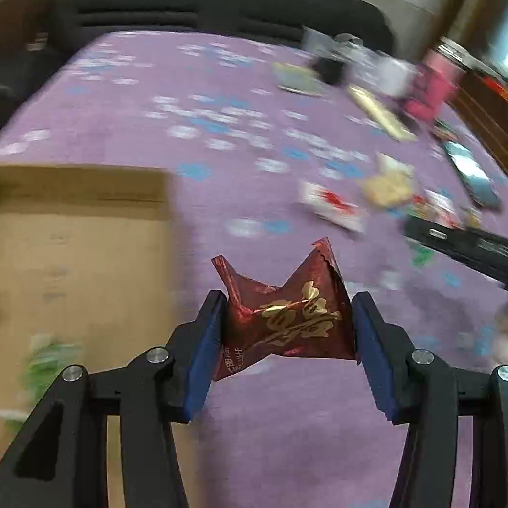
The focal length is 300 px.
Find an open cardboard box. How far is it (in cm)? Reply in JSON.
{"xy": [63, 254], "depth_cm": 19.4}
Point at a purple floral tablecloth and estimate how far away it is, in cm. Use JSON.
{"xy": [244, 117], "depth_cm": 38.9}
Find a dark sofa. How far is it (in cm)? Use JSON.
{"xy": [220, 10], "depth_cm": 112.6}
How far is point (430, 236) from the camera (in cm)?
22.3
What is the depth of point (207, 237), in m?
0.255
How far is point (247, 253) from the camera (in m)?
0.256
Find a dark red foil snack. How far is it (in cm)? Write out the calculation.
Position in the image: (288, 318)
Edges: (226, 315), (348, 297)
Size in pixels = √((348 - 226)² + (315 - 297)²) = 123 px
Physical size ≈ 4.8 cm
Distance = focal length × physical size / size in pixels = 300 × 4.8 / 123 = 11.7 cm
